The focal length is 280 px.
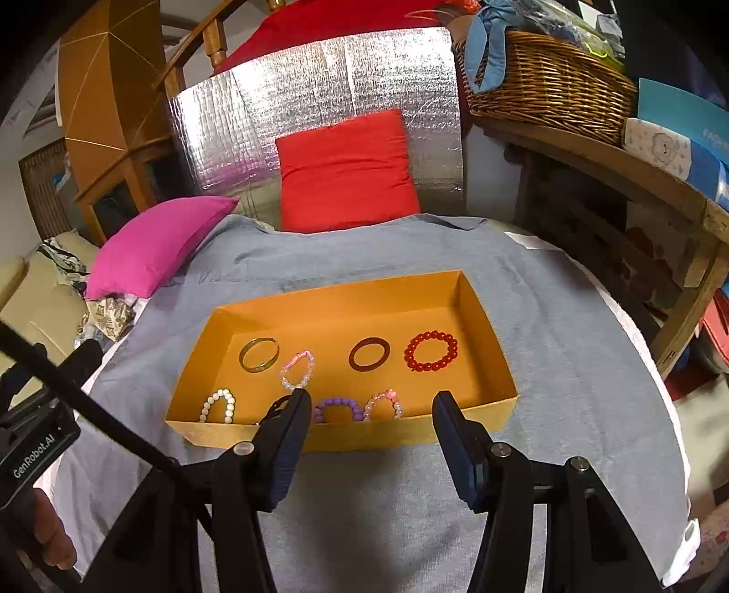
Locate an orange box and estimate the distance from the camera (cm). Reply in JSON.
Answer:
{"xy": [485, 319], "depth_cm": 28.0}

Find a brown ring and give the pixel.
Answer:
[369,354]

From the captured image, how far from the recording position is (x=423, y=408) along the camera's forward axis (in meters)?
0.28

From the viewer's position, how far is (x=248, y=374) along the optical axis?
0.35 meters

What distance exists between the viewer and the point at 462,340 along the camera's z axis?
33.7 centimetres

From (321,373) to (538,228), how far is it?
0.94 meters

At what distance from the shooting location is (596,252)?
588 millimetres

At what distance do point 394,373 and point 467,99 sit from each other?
713 mm

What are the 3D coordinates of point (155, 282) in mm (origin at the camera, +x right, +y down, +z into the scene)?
(-415, -76, 424)

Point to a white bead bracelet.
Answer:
(219,406)

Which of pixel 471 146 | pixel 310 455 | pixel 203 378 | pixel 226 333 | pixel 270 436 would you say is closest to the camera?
pixel 270 436

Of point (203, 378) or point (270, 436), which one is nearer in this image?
point (270, 436)

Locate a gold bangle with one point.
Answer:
[259,355]

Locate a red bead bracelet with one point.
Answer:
[431,350]

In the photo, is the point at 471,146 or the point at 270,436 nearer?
the point at 270,436

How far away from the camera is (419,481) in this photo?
225 mm

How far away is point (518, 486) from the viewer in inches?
2.24

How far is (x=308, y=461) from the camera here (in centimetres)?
25.2

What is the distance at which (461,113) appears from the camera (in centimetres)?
66.5

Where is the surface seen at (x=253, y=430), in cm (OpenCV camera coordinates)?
(-10.7, 10.1, 22.9)

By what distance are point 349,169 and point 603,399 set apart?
0.78m

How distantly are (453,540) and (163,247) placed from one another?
676mm
